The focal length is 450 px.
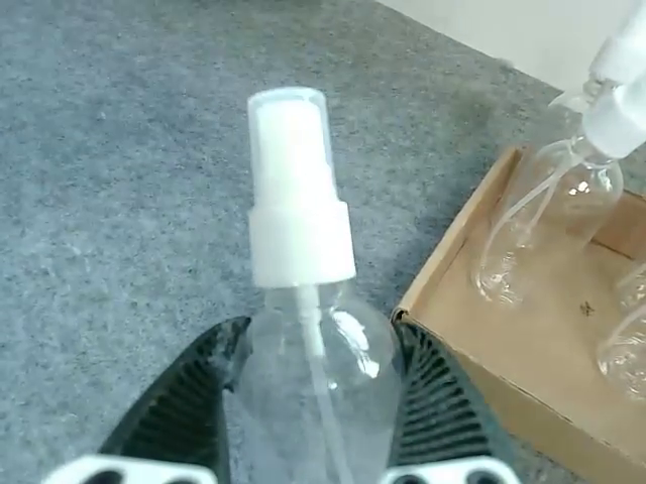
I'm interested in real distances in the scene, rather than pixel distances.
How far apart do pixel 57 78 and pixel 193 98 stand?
0.363ft

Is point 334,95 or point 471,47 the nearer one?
point 334,95

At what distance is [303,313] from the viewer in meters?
0.099

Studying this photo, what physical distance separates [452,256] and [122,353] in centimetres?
17.7

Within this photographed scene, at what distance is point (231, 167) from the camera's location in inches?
12.14

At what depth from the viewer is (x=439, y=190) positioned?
31.1 centimetres

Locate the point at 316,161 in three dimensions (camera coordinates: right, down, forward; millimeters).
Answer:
(-4, -17, 98)

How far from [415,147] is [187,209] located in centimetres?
16.9

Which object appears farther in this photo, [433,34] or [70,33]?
[433,34]

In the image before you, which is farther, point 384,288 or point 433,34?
point 433,34

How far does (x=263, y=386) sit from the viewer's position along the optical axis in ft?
0.334

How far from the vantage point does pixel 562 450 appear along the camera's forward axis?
0.193 metres

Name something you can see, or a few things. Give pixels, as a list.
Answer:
- clear bottle (314,383)

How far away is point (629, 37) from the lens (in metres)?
0.198

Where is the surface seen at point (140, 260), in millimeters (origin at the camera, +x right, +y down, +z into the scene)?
(-108, 10, 255)

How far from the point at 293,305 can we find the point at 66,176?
258mm

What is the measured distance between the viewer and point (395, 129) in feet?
1.148

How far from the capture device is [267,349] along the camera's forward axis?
0.337ft
